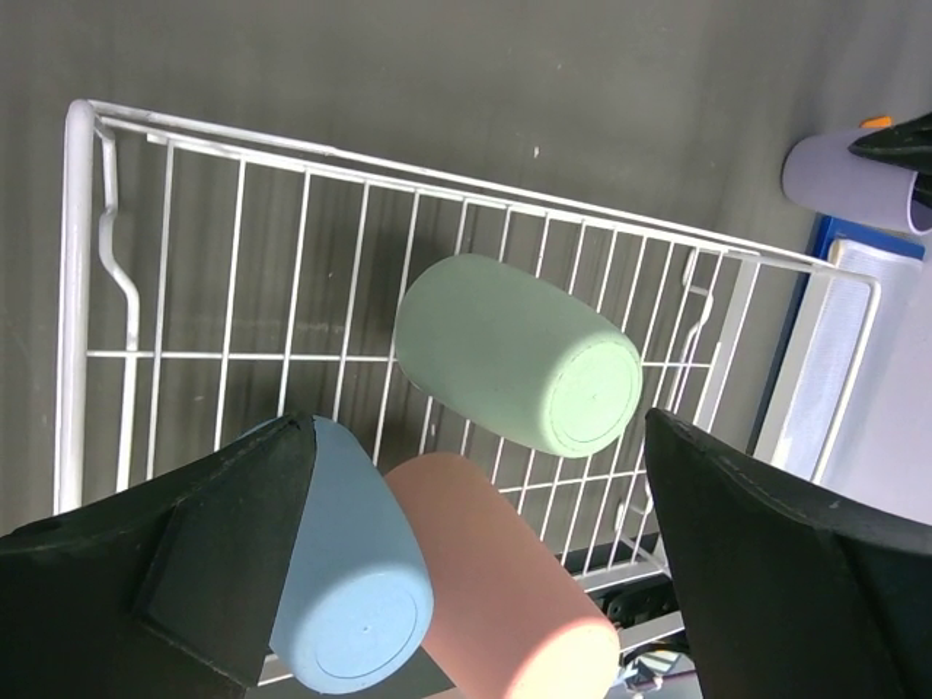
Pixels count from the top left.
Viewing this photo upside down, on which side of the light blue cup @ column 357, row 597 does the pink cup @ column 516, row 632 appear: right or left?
left
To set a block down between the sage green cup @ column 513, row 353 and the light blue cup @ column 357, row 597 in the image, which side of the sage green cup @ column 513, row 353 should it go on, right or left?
left
